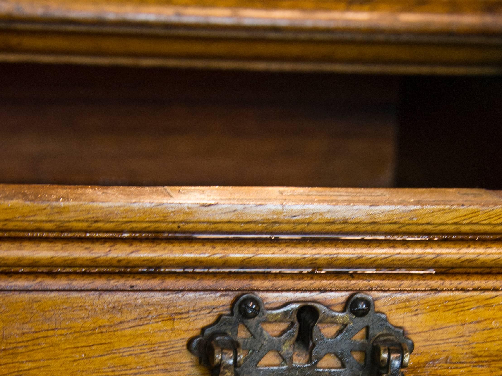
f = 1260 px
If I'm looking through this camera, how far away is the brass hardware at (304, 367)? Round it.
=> 55 cm
